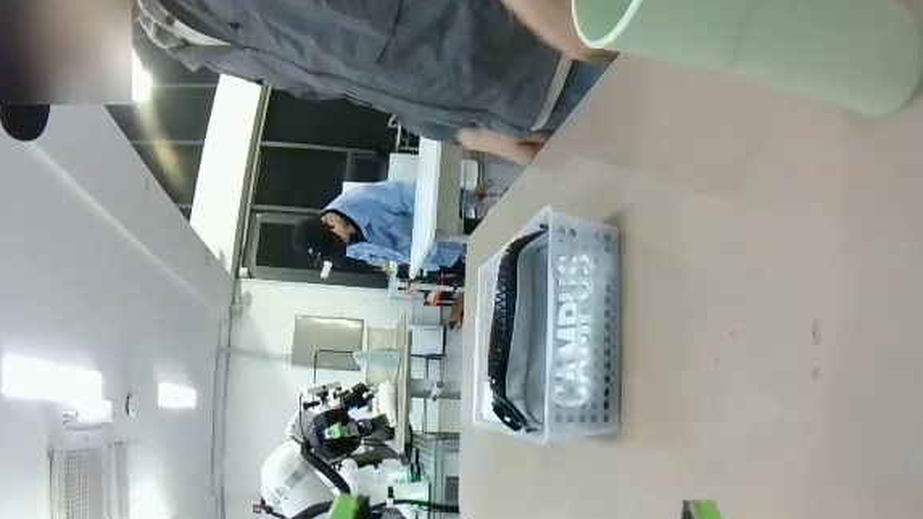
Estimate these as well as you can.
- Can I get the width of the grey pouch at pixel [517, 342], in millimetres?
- about 52 millimetres
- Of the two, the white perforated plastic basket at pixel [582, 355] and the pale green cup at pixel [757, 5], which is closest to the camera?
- the pale green cup
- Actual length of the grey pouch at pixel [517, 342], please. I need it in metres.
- about 0.179 metres
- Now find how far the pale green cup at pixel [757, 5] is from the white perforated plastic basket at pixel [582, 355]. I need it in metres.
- about 0.370 metres
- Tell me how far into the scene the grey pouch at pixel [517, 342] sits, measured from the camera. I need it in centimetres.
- about 54.7 centimetres
